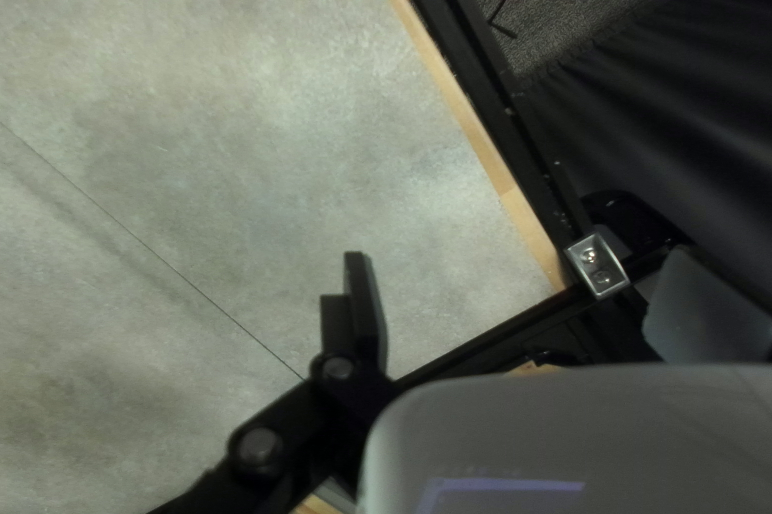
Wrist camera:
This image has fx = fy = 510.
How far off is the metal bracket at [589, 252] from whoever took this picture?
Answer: 28.2 cm
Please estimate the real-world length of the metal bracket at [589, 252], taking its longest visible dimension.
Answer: 3.4 cm
